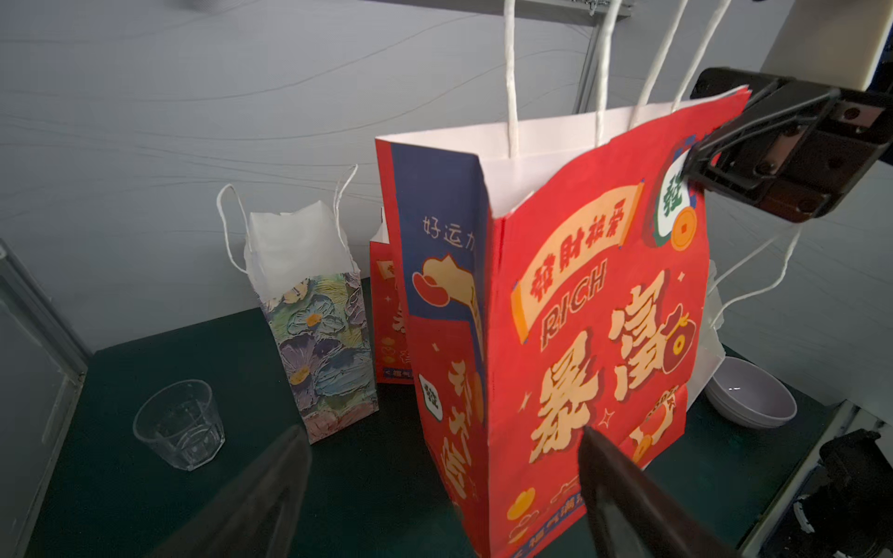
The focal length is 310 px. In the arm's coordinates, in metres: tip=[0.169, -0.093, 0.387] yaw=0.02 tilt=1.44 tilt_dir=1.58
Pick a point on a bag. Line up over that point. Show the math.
Bag: pixel (594, 314)
Spot straight below the gripper: below the picture
Error right in the picture ≈ 0.081 m
Error up in the picture ≈ 0.072 m
Picture right, in the arm's axes = (cos(yaw), sin(yaw)) = (cos(0.02), sin(0.02)) = (1.000, 0.020)
Picture up, in the arm's axes = (-sin(yaw), cos(yaw)) = (-0.020, 1.000)
Move = error right × picture right + error up × picture up = 0.081 × (1.000, 0.020) + 0.072 × (-0.020, 1.000) = (0.080, 0.074) m
Goal = tip + move = (0.169, -0.093) + (0.080, 0.074) = (0.249, -0.019) m
Distance to move = √(0.080² + 0.074²) = 0.109 m
Lined up before moving (within 0.02 m)? 0.109 ≥ 0.02, so no
